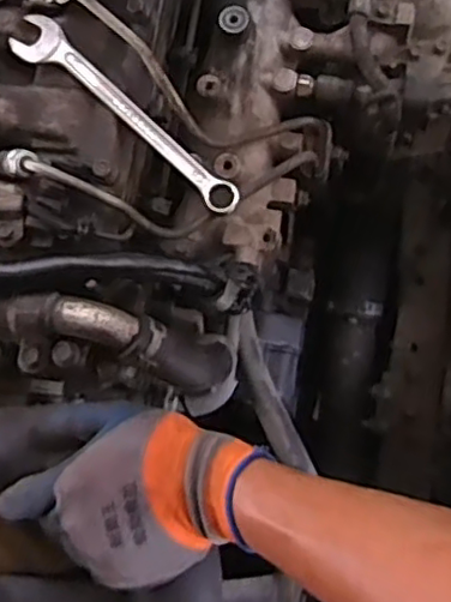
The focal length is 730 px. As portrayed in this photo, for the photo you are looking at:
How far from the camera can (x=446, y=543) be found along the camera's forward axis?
351 millimetres

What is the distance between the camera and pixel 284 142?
0.556m

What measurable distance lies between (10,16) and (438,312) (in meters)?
0.517

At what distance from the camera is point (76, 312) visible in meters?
0.488

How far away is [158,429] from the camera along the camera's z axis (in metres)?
0.486

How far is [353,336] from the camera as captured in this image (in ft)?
2.549

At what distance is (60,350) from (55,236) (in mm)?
74

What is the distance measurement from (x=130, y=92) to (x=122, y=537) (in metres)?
0.299

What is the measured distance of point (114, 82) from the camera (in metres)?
0.525

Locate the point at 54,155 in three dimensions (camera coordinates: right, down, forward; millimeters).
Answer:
(-120, -103, 519)

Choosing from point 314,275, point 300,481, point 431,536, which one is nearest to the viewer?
point 431,536

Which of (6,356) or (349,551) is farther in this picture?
(6,356)

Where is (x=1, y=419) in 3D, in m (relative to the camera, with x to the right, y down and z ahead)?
(-0.148, 0.077, 0.519)

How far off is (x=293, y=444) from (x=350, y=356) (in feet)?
0.626

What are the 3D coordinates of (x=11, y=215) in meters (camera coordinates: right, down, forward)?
(-0.141, -0.058, 0.497)

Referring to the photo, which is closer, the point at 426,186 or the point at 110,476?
the point at 110,476

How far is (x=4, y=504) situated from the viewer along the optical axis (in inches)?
19.86

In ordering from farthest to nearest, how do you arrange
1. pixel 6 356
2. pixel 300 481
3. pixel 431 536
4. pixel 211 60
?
pixel 211 60
pixel 6 356
pixel 300 481
pixel 431 536

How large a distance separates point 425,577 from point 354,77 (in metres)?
0.376

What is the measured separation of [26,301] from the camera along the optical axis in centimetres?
48.9

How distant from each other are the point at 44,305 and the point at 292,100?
0.822 ft

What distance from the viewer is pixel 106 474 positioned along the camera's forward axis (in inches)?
18.49

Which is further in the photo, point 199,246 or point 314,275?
point 314,275
